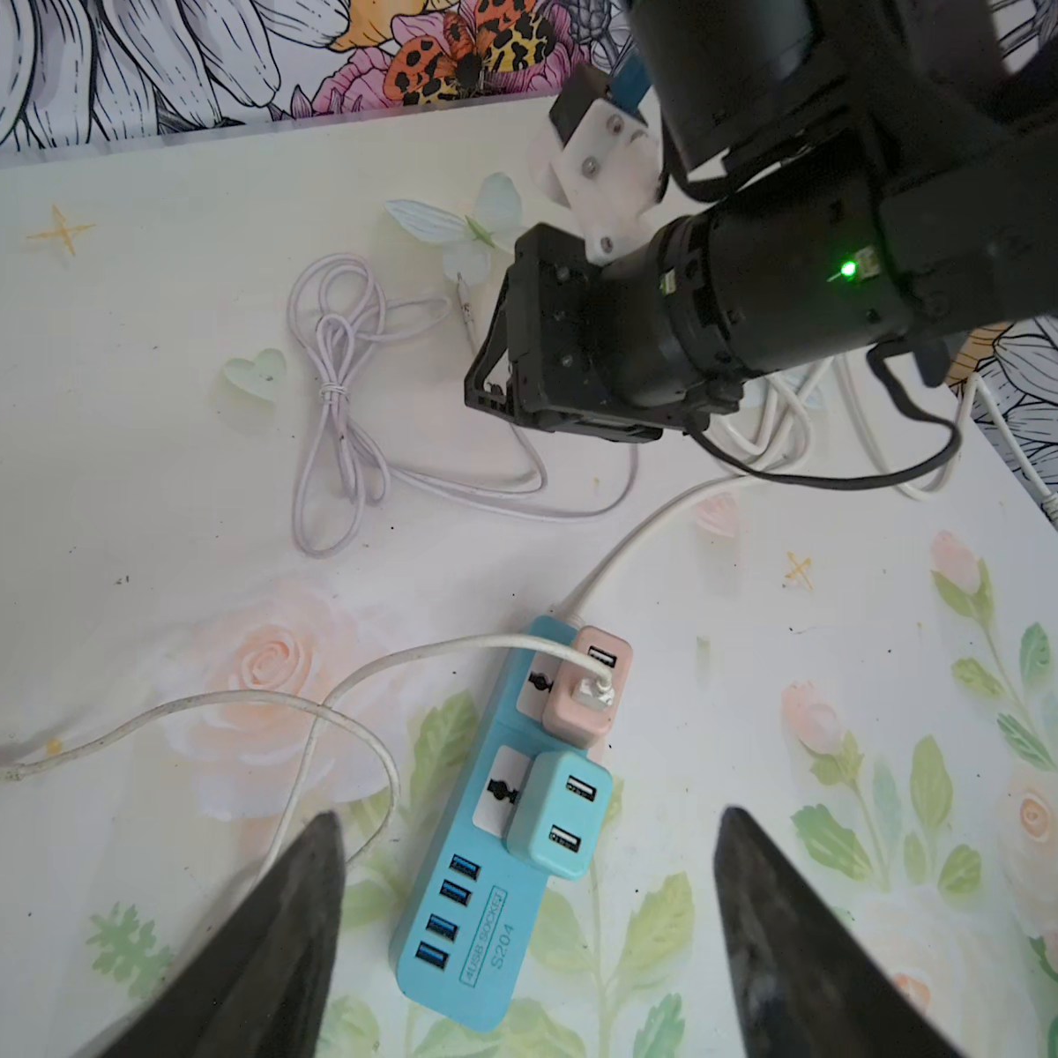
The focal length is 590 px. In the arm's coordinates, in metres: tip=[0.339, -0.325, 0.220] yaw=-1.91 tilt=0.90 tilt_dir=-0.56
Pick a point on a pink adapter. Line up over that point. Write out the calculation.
Pink adapter: pixel (584, 681)
Spot straight below the gripper: (417, 806)
Gap right in the image: about 0.055 m
Gap up in the image: about 0.045 m
Image right, in the arm's axes = (cos(yaw), sin(yaw)) = (cos(-1.91), sin(-1.91)) = (-0.333, -0.943)
Image up, in the arm's axes = (-sin(yaw), cos(yaw)) = (0.943, -0.333)
Move = gap right * image right + gap up * image up = 0.055 * (-0.333, -0.943) + 0.045 * (0.943, -0.333) = (0.024, -0.067) m
New position = tip + move = (0.339, -0.325) + (0.024, -0.067) = (0.363, -0.392) m
Length of the move = sqrt(0.024^2 + (-0.067)^2) = 0.071 m
Lined up before the move (within 0.02 m)? 0.071 >= 0.02, so no
